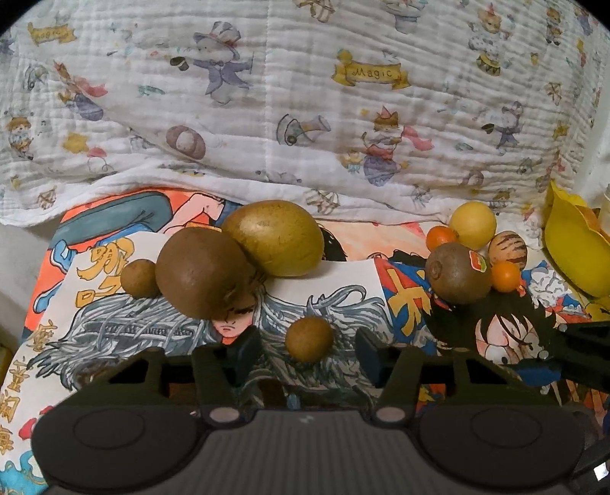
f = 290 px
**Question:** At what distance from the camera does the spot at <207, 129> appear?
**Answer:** 21.3 cm

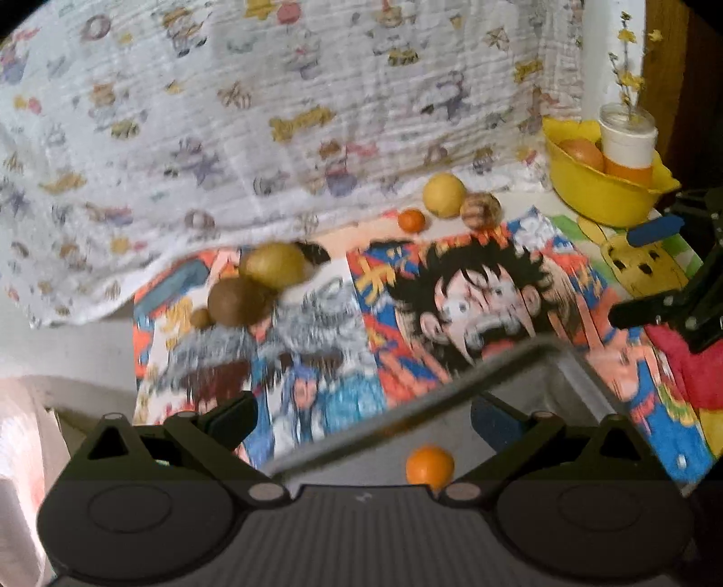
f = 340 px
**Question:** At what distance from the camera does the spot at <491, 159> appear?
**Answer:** 43.6 cm

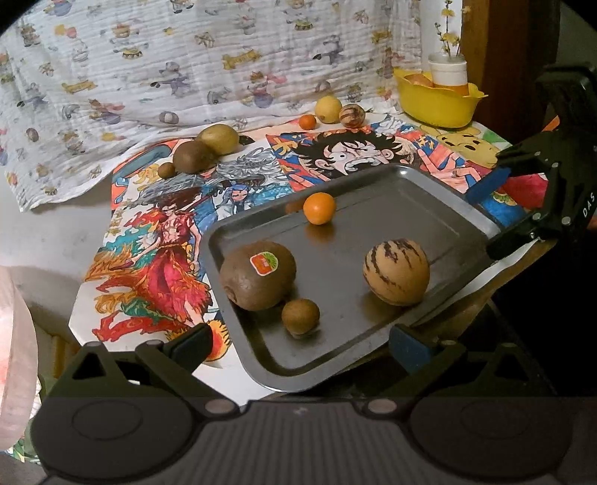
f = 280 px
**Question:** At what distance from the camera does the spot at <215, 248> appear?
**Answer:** 28.2 cm

